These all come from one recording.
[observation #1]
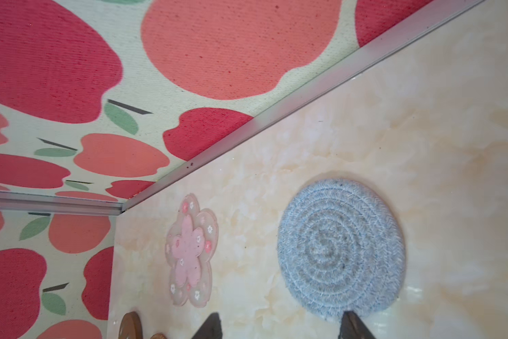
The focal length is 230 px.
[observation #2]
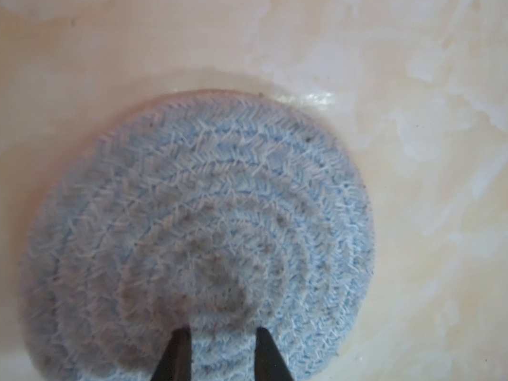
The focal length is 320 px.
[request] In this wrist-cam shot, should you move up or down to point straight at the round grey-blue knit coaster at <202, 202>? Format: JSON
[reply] {"answer": "up"}
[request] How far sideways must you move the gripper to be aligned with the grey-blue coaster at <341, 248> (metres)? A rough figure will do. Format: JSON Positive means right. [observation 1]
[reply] {"right_m": 0.05}
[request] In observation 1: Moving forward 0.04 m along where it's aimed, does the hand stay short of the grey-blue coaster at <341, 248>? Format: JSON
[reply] {"answer": true}
